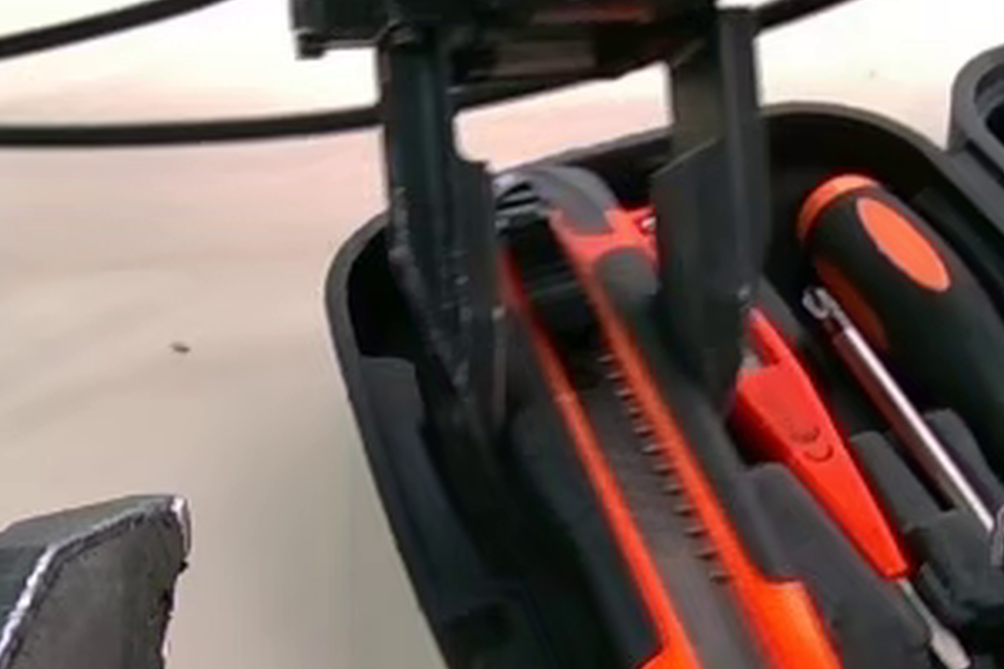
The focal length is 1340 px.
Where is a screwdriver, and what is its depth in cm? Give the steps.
Pixel: (918, 306)
Edges: (914, 380), (992, 302)
Size in pixels = sqrt((992 - 914)^2 + (380 - 302)^2) = 110 px
Physical size: about 2.2 cm
Depth = focal length * physical size / size in pixels = 1340 * 2.2 / 110 = 26.8 cm
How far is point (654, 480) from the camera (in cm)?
21.7
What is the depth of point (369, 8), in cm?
21.4
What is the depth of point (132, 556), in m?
0.091
